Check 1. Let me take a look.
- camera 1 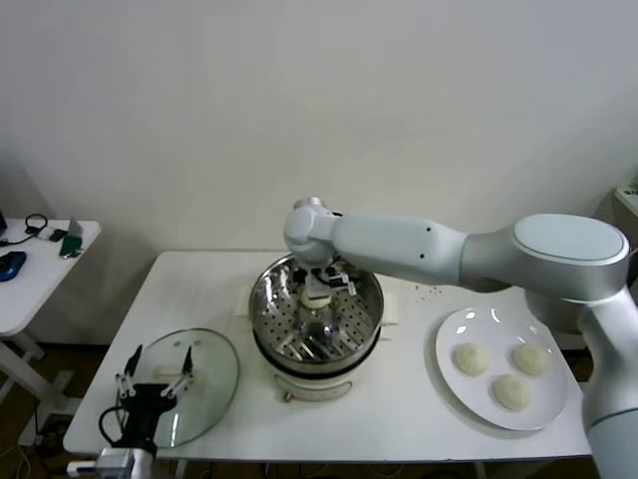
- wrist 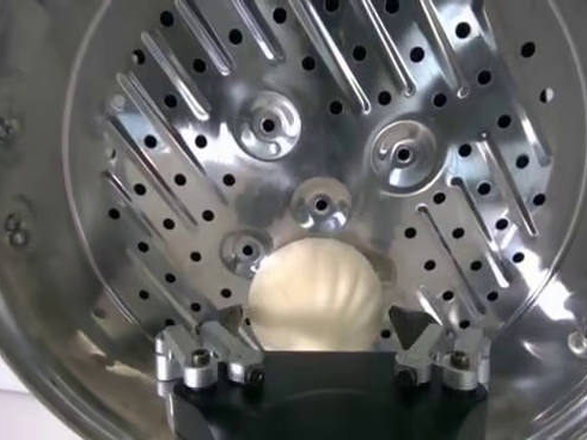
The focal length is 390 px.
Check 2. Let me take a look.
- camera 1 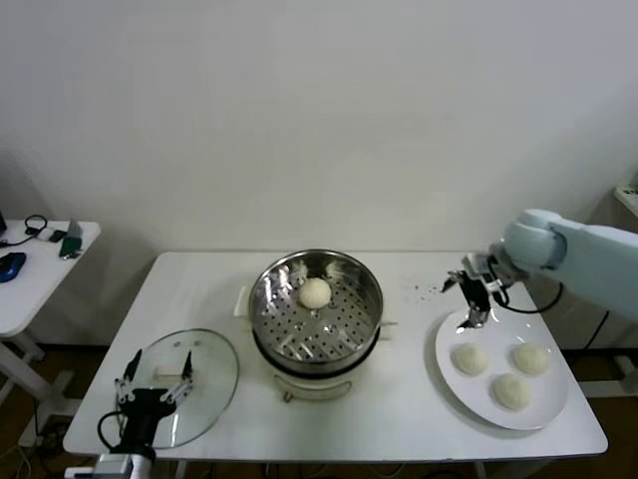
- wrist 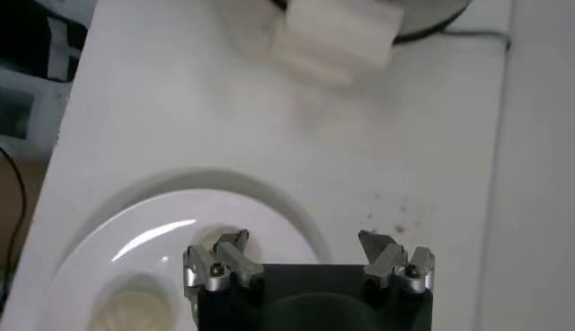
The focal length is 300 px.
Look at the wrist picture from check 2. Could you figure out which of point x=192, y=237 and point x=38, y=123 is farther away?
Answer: point x=38, y=123
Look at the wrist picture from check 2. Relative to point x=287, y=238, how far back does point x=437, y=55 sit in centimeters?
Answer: ~9.1 cm
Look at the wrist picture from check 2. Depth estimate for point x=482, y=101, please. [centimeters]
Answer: ~46.4 cm
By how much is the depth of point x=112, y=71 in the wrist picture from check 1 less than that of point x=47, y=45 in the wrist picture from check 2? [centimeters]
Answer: 54.2 cm
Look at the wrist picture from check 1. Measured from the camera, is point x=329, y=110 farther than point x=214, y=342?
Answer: yes
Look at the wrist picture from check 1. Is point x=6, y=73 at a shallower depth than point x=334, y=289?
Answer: yes
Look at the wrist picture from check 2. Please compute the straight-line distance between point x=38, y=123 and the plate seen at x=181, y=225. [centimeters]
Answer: ~69.2 cm
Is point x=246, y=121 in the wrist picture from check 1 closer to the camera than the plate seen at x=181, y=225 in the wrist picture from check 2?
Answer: yes
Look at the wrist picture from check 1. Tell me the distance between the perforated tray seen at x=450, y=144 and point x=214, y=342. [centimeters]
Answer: ~15.0 cm
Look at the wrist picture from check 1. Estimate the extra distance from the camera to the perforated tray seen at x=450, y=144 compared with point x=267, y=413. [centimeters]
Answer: ~7.2 cm
